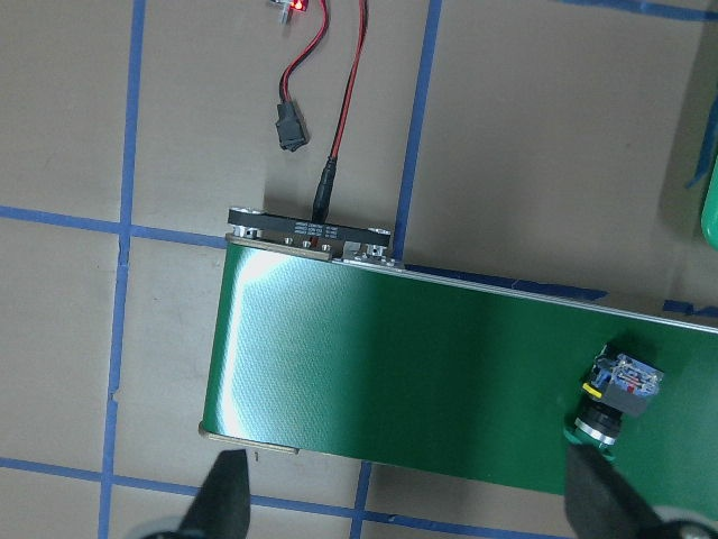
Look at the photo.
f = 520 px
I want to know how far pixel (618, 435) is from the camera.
403 mm

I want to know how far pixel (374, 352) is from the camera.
396 mm

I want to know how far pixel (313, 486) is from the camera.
492 mm

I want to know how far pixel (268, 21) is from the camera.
428 mm

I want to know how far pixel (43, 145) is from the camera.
447 mm

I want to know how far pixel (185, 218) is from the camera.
454 mm

